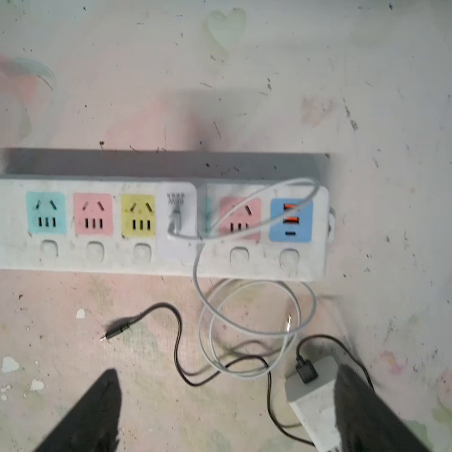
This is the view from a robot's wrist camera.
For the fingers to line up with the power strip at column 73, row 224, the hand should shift 13.0 cm to the left.
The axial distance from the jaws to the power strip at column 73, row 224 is 16.7 cm.
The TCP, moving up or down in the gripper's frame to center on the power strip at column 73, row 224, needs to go 4.3 cm down.
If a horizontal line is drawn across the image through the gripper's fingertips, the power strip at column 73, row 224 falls above it.
